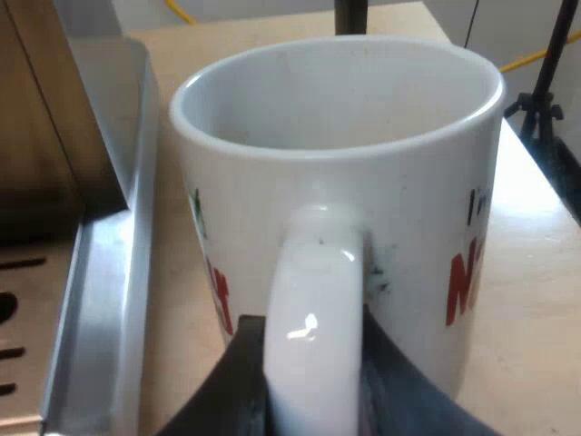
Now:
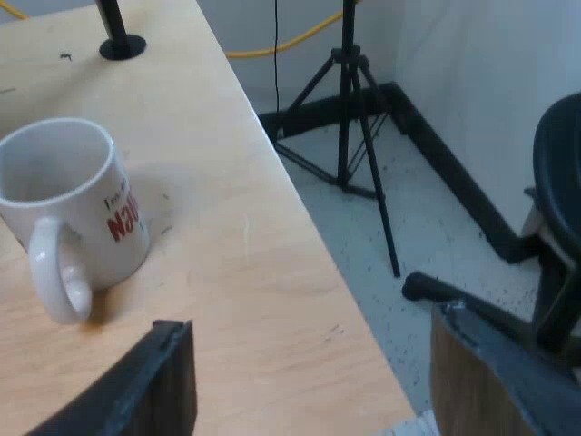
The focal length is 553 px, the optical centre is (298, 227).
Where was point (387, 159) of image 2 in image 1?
hidden
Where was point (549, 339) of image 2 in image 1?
out of view
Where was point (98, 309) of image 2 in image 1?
out of view
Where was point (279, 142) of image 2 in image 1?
hidden
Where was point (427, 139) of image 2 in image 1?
out of view
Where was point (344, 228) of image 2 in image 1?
hidden
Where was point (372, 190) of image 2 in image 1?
hidden
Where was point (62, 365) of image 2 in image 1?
out of view
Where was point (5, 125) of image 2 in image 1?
hidden
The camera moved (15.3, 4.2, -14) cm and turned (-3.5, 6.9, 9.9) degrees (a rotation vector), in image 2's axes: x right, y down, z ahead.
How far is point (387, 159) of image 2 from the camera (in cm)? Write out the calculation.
Same point in image 1: hidden, so can't triangulate
Estimated depth ≈ 142.5 cm
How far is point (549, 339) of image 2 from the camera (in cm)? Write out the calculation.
Same point in image 1: out of view, so can't triangulate
Estimated depth ≈ 95.3 cm
